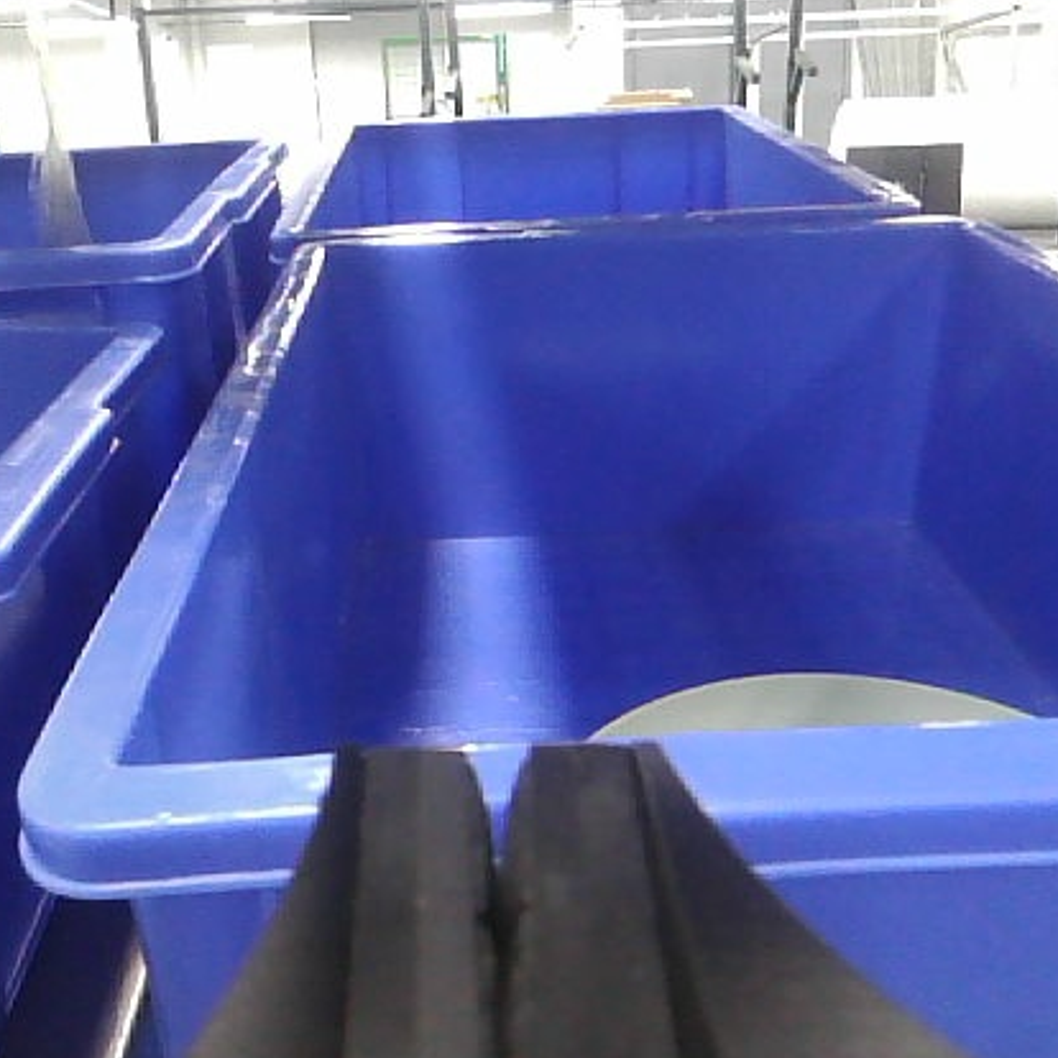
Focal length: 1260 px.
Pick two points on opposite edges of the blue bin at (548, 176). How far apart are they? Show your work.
Physical size ≈ 34.0 cm
Edge pixels: (301, 195), (826, 155)
Size in pixels = √((826 - 301)² + (195 - 155)²) = 527 px
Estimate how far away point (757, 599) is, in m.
0.612
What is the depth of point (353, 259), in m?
0.623
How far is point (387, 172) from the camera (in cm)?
101.1
